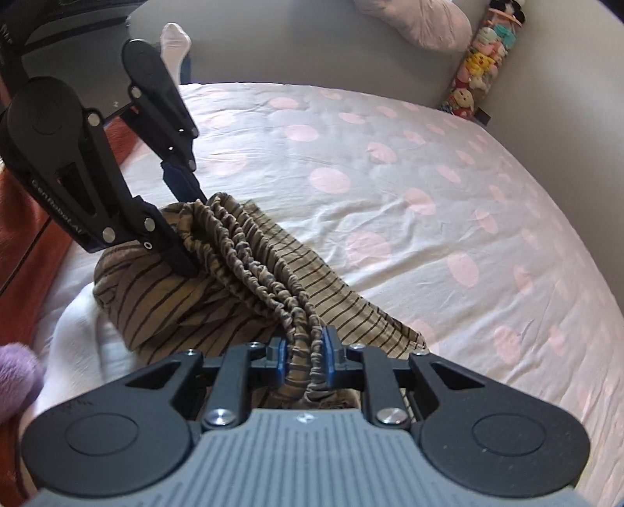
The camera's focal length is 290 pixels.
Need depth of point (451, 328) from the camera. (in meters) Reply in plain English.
Looks like 0.337 meters.
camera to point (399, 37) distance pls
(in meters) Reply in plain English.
1.248 meters or so.
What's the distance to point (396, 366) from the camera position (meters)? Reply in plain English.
0.087 meters or so.
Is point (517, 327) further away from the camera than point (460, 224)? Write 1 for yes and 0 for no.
0
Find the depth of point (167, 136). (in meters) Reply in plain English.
Looks like 0.175 meters.
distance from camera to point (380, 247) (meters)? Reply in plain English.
About 0.385 meters from the camera.
